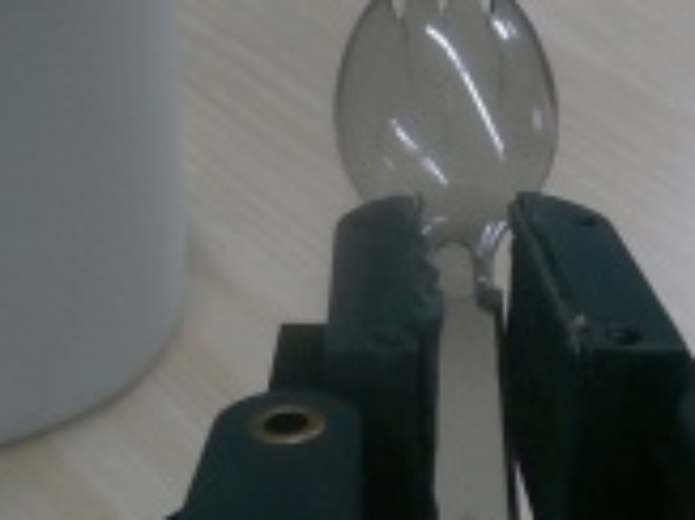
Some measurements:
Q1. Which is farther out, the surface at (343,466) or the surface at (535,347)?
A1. the surface at (535,347)

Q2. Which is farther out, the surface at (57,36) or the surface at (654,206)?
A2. the surface at (654,206)

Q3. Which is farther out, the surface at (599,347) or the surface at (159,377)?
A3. the surface at (159,377)

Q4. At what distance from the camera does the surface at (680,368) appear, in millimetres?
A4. roughly 75 millimeters

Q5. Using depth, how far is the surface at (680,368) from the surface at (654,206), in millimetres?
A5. roughly 308 millimeters

